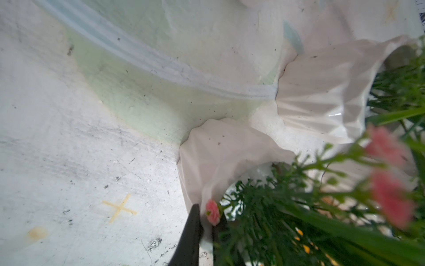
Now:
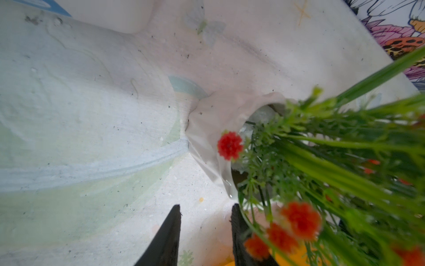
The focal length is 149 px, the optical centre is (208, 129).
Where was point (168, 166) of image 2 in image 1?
[256, 106]
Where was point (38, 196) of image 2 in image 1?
[159, 85]
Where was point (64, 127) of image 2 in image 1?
[200, 29]
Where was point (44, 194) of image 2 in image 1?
[164, 85]
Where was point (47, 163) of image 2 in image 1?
[176, 57]
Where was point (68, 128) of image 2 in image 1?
[202, 32]
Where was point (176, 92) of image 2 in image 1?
[285, 39]
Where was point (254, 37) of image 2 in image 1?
[351, 17]
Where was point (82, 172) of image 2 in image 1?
[197, 78]
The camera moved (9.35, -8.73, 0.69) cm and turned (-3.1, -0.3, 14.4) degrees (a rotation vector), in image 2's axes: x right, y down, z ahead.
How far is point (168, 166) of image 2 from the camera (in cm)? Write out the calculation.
In image 1: (256, 106)
Lens distortion: small
Without the rotation = (256, 106) rotated by (3.1, 0.3, -14.4) degrees = (249, 86)
Disparity in x = 249 - 168 = 81 px
Pixels from centre = 249 - 208 = 41 px
Depth = (focal length · move right - pixels from centre · move ahead) / disparity = (149 · 9.35 - 41 · 0.69) / 81 = (1393.15 - 28.29) / 81 = 1364.86 / 81 = 16.9 cm
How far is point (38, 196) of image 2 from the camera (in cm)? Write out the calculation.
In image 1: (159, 85)
Lens distortion: small
Without the rotation = (159, 85) rotated by (3.1, 0.3, -14.4) degrees = (149, 90)
Disparity in x = 149 - 38 = 111 px
Pixels from centre = 149 - 208 = -59 px
Depth = (focal length · move right - pixels from centre · move ahead) / disparity = (149 · 9.35 - (-59) · 0.69) / 111 = (1393.15 - (-40.71)) / 111 = 1433.86 / 111 = 12.9 cm
